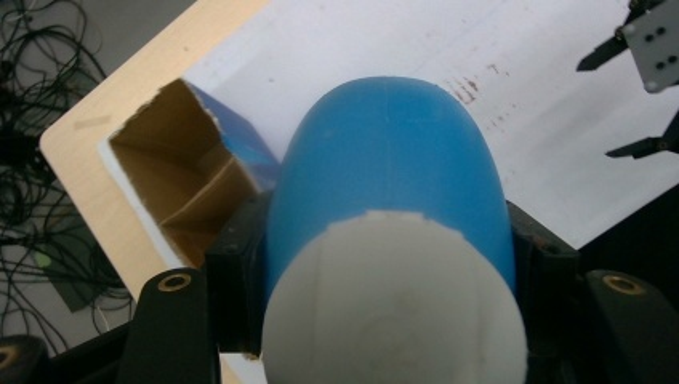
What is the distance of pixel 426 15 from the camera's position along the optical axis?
0.45 metres

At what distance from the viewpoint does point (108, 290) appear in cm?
125.2

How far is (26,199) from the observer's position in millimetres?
1265

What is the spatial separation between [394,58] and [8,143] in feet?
4.90

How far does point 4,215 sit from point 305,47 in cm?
146.8

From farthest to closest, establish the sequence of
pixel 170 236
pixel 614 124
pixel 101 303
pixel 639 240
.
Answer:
1. pixel 101 303
2. pixel 639 240
3. pixel 614 124
4. pixel 170 236

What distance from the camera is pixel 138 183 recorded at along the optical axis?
0.33 m

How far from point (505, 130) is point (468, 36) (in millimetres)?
131

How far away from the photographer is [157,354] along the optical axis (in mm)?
52

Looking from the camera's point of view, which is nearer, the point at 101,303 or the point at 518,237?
the point at 518,237

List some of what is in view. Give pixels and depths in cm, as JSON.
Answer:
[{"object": "bottle", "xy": [388, 168], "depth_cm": 6.7}, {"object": "box", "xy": [188, 180], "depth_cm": 43.5}]

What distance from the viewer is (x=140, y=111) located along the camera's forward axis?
1.082ft

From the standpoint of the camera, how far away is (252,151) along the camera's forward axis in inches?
15.15

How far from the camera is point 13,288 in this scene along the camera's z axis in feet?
4.35

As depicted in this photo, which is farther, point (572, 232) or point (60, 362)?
point (572, 232)

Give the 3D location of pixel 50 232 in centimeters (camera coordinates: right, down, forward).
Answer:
(-104.5, 14.5, 124.4)

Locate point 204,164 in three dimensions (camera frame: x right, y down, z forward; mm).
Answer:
(-190, -40, 487)

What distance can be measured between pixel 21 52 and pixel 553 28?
1762 mm
